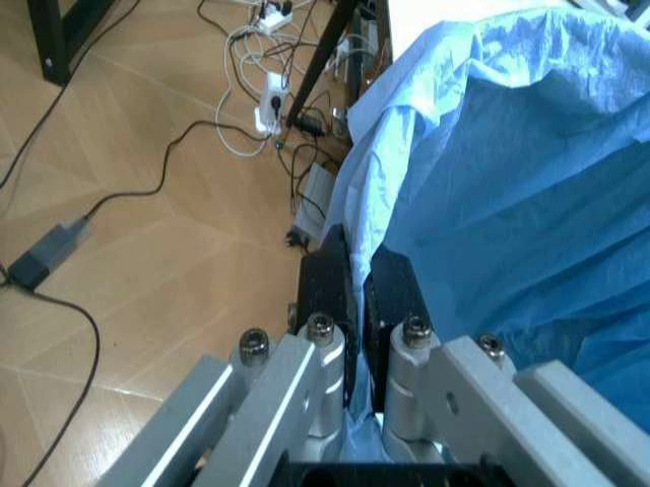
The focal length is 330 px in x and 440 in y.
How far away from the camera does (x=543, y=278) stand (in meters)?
0.197

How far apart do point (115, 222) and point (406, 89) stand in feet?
3.275

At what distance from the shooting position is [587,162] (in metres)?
0.166

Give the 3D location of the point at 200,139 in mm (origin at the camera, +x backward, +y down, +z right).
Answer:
(-1141, -279, -432)

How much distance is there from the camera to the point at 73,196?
0.884 meters

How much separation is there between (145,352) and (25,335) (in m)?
0.241

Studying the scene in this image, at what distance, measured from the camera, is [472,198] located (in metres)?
0.185

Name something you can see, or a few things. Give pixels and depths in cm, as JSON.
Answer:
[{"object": "ruffled light blue bag", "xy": [489, 172], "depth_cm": 17.5}]

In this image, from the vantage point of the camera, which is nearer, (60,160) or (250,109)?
(60,160)

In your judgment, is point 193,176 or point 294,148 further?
point 294,148

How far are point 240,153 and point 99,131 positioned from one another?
431 millimetres

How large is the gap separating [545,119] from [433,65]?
0.083 metres

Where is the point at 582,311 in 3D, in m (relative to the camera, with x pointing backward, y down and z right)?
(-0.194, 0.029, 0.152)

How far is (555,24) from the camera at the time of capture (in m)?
0.133

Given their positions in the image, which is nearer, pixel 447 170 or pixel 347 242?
pixel 347 242

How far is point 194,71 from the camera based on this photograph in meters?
1.263

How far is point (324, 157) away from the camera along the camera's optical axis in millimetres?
1364

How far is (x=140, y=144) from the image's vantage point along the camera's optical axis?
1.034m
